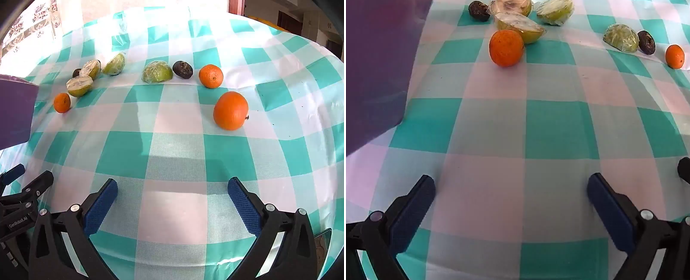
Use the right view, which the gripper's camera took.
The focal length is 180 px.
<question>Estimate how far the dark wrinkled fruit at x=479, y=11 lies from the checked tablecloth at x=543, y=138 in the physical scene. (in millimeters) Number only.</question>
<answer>236</answer>
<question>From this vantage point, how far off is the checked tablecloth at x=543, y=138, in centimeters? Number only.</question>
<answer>13.5</answer>
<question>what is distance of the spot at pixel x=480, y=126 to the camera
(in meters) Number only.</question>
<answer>0.140</answer>
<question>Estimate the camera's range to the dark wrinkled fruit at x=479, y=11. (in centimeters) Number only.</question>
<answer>23.3</answer>
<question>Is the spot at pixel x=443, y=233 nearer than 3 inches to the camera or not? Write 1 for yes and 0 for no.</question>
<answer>0</answer>
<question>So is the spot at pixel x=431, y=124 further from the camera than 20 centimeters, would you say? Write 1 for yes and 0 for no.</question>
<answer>0</answer>
